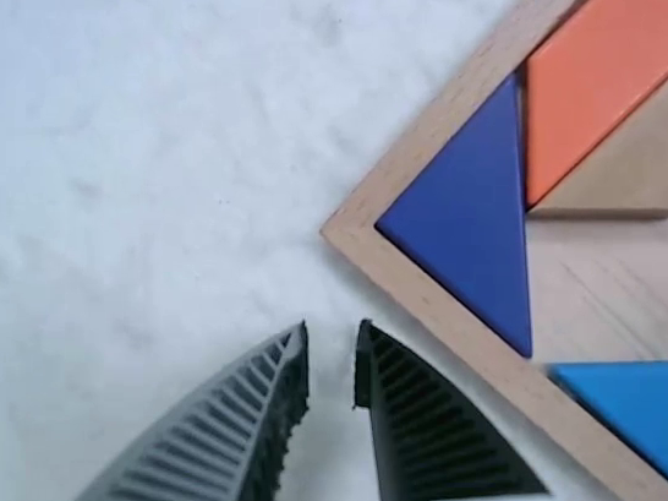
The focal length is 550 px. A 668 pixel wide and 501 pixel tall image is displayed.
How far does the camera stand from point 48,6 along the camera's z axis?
0.158m

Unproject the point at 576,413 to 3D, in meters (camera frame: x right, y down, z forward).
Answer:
(0.054, 0.036, 0.124)

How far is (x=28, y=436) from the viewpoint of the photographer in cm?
15.2

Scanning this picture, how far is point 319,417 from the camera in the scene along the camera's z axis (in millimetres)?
139

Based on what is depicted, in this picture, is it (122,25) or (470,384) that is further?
(122,25)

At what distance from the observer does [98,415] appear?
0.149 m

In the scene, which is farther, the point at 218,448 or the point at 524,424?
the point at 524,424

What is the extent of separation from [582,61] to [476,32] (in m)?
0.027

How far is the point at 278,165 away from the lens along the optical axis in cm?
14.4

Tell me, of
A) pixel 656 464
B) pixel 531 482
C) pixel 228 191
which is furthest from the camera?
pixel 228 191

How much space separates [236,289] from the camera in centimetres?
14.5

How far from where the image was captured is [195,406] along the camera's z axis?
9.9 centimetres

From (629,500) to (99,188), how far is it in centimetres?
15.1

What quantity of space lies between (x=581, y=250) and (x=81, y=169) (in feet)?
0.434

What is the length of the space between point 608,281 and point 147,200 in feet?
0.388

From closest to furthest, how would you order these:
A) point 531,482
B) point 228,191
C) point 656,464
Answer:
point 531,482
point 656,464
point 228,191

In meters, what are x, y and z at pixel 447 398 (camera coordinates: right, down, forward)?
(0.021, 0.027, 0.103)

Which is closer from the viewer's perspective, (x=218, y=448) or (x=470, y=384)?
(x=218, y=448)

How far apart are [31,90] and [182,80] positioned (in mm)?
45

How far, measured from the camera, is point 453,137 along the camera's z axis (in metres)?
0.130

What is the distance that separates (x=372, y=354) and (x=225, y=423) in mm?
35

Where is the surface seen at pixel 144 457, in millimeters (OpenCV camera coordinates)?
(-30, 32, 88)

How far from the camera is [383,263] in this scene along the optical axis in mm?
132
